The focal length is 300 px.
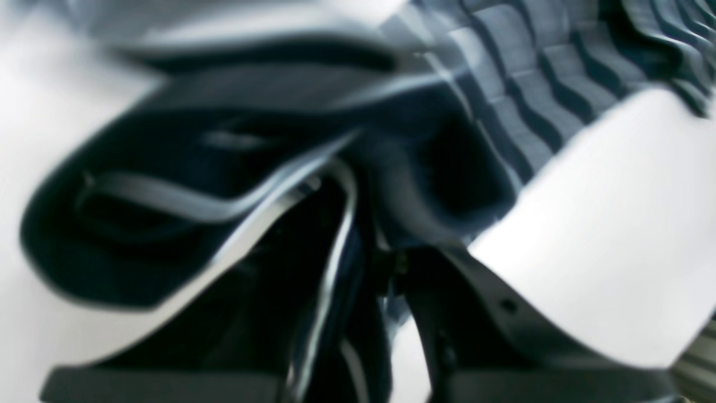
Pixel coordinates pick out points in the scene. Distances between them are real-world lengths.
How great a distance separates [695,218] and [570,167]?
3.96 inches

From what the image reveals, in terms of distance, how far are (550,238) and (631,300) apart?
2.71 inches

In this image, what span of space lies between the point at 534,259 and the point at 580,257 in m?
0.032

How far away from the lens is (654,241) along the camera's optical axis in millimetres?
207

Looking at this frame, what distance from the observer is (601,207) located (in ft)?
0.688

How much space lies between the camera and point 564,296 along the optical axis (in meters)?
0.207

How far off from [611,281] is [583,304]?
0.025 m

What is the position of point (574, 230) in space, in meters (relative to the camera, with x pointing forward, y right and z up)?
(0.209, 0.146, -0.018)

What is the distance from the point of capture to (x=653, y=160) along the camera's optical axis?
0.211m

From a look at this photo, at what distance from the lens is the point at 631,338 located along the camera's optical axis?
0.204 m

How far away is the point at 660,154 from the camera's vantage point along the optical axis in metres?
0.212

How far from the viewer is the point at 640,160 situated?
0.692ft

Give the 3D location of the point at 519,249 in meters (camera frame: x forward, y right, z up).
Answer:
(0.207, 0.106, -0.030)

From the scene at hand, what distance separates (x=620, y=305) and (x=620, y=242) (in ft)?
0.142

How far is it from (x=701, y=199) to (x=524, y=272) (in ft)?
0.452

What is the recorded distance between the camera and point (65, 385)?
1.57 inches

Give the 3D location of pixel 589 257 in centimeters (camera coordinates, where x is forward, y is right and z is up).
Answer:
(20.8, 15.6, -3.6)

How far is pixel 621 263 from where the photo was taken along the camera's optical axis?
20.7 centimetres
